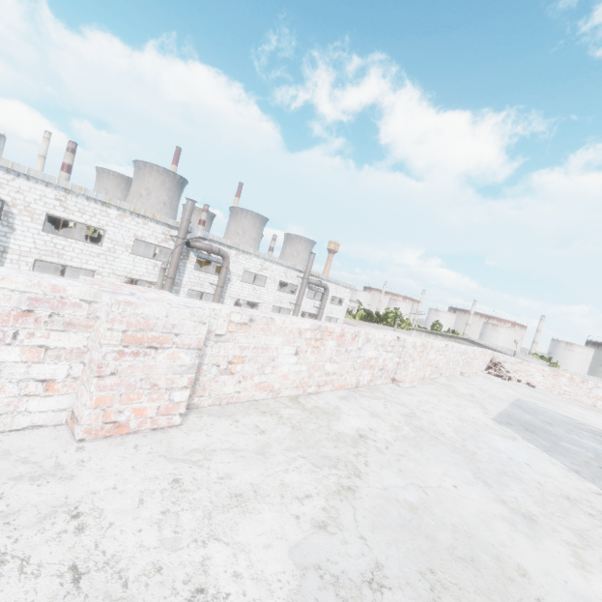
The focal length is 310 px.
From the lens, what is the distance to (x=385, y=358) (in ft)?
15.6

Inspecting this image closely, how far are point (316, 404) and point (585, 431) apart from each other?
5887 mm

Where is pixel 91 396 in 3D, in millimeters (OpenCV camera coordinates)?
(-1120, 513, 1648)

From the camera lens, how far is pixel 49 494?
4.28 feet

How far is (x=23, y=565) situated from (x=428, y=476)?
2.38 metres

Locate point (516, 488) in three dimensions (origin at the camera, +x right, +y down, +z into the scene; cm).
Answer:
(181, 158, 261)

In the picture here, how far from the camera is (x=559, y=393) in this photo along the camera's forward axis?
10605 mm

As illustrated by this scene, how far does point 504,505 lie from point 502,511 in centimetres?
11

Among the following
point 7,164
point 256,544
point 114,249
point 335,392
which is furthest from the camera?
point 114,249

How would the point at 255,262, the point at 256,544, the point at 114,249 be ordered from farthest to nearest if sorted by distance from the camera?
the point at 255,262 > the point at 114,249 > the point at 256,544

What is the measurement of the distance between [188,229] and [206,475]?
22.4m

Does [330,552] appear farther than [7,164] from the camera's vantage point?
No

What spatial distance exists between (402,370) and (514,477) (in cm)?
235

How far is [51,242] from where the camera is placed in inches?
660

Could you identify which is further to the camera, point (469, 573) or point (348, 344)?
point (348, 344)

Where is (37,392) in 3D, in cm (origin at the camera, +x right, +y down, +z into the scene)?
(-140, 49, 164)

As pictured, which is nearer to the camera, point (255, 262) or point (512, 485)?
point (512, 485)

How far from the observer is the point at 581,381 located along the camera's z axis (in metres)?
10.3

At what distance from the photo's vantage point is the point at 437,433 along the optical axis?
340 cm

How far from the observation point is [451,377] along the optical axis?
7770 mm

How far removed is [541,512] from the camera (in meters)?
2.33

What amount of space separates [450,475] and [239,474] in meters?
1.77

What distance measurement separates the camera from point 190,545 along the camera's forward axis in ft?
4.12
